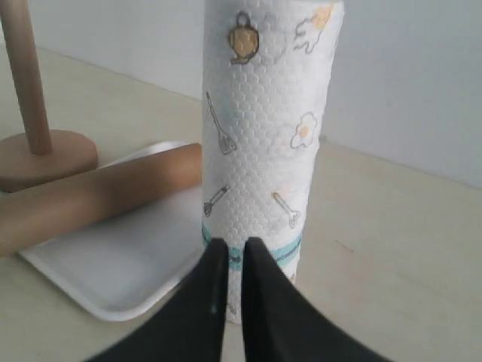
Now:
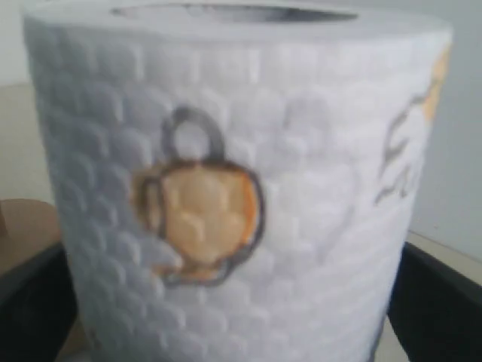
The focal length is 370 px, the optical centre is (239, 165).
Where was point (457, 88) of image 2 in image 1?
[371, 45]
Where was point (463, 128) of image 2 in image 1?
[374, 73]
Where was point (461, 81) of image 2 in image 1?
[373, 41]
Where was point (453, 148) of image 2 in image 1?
[368, 88]
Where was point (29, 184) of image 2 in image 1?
hidden
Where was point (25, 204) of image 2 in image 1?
[58, 132]
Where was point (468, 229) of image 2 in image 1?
[377, 144]
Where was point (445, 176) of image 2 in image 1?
[363, 108]
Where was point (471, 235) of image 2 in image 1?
[380, 148]
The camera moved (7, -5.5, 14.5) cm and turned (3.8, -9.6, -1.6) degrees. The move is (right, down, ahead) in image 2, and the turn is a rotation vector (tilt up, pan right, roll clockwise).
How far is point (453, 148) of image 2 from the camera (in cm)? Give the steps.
Same point in image 1: (368, 88)
Lens distortion: small
Corrected for the turn = (368, 88) rotated by (-3.8, 9.6, 1.6) degrees = (443, 113)
Shift in y = 113 - 148 = -35 px
Pixels from centre = 113 - 165 = -52 px
Depth = (focal length * move down - pixels from centre * move ahead) / shift = (370 * (-5.5) - (-52) * 14.5) / (-35) = (-2035 - (-754)) / (-35) = -1281 / (-35) = 36.6 cm
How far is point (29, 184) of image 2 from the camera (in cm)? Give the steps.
Same point in image 1: hidden, so can't triangulate
Estimated depth: about 48.5 cm
